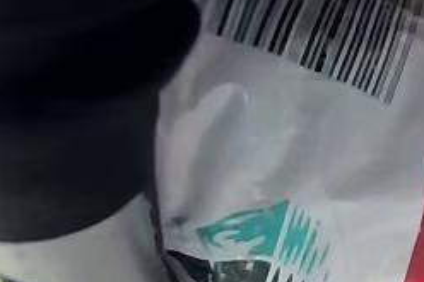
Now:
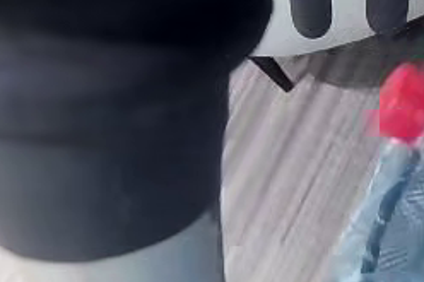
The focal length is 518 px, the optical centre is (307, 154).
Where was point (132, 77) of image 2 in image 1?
on the gripper
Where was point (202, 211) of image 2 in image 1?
on the gripper
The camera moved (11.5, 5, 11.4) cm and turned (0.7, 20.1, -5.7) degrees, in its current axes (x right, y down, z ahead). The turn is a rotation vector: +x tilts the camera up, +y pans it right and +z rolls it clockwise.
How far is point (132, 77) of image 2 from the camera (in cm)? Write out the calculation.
Match in image 1: it moves with the camera, so can't triangulate
Depth ≈ 5.2 cm
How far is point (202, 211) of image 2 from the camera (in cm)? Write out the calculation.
Match in image 1: it moves with the camera, so can't triangulate
Depth ≈ 6.5 cm
